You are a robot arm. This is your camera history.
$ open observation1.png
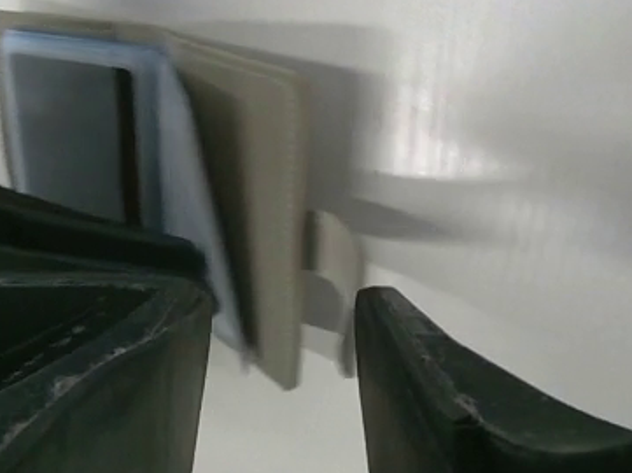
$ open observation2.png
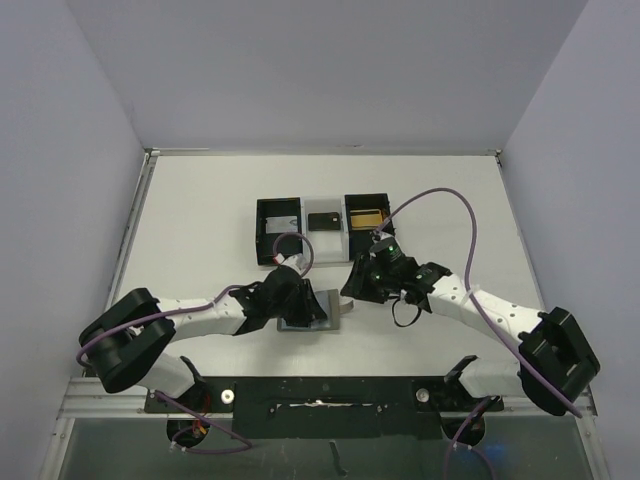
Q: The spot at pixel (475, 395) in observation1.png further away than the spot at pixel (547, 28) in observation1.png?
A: Nope
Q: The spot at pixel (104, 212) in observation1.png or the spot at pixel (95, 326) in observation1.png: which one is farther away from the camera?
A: My answer is the spot at pixel (104, 212) in observation1.png.
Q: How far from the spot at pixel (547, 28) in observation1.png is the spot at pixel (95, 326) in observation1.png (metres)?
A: Around 0.143 m, point to point.
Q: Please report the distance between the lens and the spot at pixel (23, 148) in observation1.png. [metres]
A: Roughly 0.267 m from the viewpoint.
